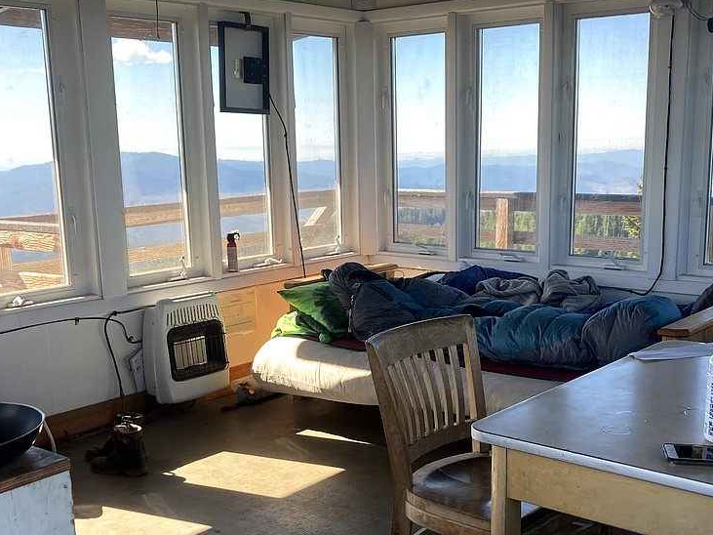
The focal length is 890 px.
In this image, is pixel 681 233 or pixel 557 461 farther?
pixel 681 233

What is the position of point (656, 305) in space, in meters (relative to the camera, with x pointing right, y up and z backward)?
(1.35, -0.17, -4.02)

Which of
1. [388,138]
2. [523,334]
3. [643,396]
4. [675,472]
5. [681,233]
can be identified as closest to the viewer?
[675,472]

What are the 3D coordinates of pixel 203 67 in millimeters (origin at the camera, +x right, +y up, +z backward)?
(-856, 1111, -5097)

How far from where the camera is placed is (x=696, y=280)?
4.88m

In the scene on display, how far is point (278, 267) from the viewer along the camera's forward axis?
5569 millimetres

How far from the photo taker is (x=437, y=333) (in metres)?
2.64

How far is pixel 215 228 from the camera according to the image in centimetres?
519

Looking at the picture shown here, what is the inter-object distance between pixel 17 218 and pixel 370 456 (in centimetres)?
208

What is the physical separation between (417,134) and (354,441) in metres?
2.36

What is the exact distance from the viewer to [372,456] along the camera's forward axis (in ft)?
13.8

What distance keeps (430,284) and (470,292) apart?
47 cm

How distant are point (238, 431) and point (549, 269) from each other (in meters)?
2.12

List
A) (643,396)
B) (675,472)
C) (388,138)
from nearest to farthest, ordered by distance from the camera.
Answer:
(675,472), (643,396), (388,138)

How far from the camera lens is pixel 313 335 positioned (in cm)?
482

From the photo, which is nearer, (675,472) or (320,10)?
(675,472)

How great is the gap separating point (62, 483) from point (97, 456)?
2.53m

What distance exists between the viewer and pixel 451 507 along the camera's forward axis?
2.29 meters

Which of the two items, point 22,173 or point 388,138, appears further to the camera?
point 388,138

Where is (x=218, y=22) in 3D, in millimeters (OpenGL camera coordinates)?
(-781, 1382, -5195)

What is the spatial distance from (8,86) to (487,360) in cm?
264

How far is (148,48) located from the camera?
4.95 metres

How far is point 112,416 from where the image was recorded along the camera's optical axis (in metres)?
4.73
